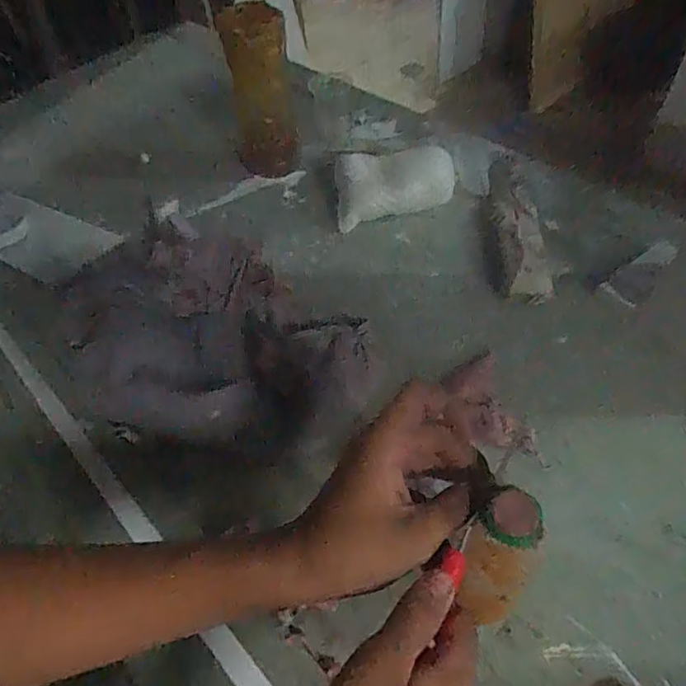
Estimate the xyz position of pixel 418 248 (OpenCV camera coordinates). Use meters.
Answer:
(0.104, -0.131, 0.742)

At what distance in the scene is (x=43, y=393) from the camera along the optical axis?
63.3cm

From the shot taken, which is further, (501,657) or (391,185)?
(391,185)

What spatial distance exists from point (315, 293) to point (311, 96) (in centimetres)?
45.3

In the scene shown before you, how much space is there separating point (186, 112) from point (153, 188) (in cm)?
18.3

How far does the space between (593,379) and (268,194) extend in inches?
21.92

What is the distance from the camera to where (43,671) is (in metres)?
0.30

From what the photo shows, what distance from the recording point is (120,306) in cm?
65.7

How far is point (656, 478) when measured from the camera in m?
0.52

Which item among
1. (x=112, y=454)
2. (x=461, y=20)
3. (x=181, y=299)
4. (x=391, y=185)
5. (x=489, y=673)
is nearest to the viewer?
(x=489, y=673)

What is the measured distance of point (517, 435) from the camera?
0.55 m

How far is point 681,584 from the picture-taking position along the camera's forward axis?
18.39 inches

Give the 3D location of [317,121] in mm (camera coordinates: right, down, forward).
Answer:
(-45, -394, 955)

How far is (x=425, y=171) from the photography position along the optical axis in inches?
30.26

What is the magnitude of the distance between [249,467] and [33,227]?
0.54 metres

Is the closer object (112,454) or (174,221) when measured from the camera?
(112,454)

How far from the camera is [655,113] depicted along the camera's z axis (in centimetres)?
78.3

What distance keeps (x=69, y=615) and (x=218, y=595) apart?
82 millimetres

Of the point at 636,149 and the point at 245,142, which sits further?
the point at 245,142

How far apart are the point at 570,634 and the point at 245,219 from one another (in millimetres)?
708

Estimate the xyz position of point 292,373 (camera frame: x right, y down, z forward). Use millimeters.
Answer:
(-53, 32, 561)

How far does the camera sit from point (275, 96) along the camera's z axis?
0.79 m

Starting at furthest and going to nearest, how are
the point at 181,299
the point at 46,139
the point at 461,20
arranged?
1. the point at 461,20
2. the point at 46,139
3. the point at 181,299
